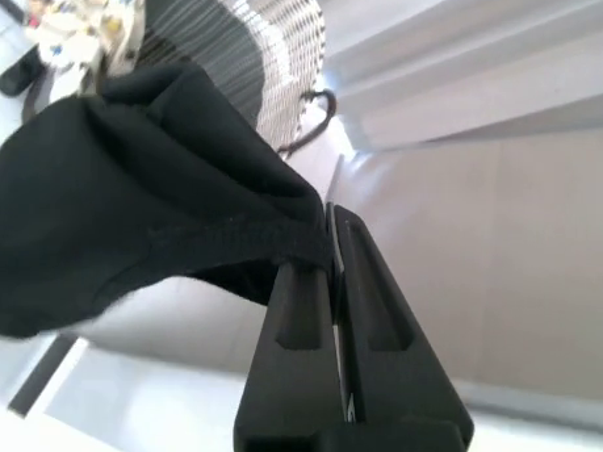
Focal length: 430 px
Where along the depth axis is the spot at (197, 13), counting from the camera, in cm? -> Close to 82.3 cm.
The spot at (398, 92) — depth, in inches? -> Somewhere near 54.3 in.
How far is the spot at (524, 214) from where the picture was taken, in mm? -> Somewhere near 1188 mm.
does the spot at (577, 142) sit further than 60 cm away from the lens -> Yes.
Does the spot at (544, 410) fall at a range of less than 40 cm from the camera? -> No.
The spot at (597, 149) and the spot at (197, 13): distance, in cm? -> About 110.9 cm, straight-line.
